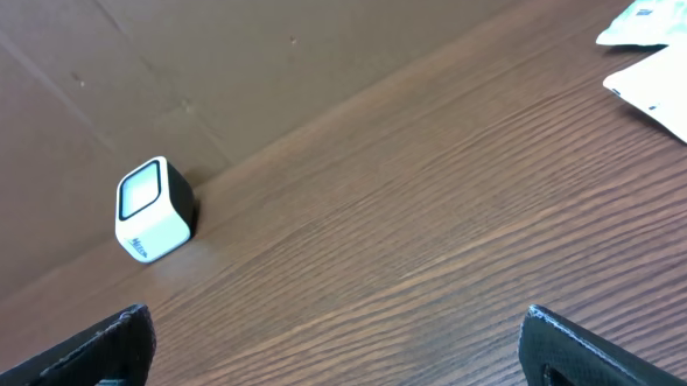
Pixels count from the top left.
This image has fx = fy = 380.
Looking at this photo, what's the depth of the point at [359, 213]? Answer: 36.5 centimeters
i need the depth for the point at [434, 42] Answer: 56.0 centimeters
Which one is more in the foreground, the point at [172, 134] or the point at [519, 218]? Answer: the point at [519, 218]
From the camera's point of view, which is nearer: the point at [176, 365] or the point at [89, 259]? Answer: the point at [176, 365]
